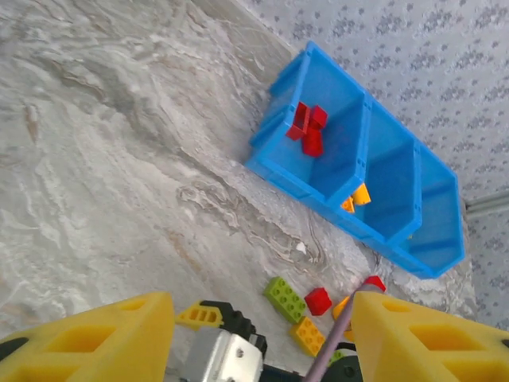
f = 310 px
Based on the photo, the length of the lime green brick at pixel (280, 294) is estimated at 6.9 cm.
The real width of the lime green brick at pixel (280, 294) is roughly 3.5 cm.
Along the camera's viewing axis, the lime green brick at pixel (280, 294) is 44.5 cm out.
